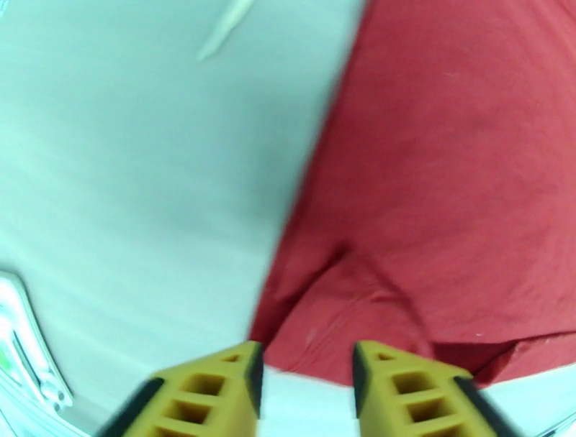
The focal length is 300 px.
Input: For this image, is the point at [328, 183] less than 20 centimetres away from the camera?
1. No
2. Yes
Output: 2.
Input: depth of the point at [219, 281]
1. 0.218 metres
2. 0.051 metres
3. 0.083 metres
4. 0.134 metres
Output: 4.
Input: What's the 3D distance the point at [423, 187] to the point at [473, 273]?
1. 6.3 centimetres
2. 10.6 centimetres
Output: 1.
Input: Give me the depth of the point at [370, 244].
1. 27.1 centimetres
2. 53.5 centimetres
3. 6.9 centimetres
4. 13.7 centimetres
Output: 4.
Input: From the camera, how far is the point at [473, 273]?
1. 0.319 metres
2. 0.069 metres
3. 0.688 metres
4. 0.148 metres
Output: 4.
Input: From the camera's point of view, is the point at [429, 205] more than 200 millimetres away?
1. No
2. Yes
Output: 1.
